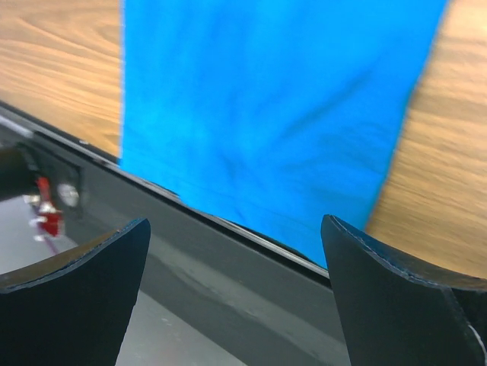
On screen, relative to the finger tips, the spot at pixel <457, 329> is lower.
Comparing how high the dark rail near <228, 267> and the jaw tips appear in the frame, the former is lower.
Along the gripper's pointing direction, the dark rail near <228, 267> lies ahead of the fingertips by 3 cm.
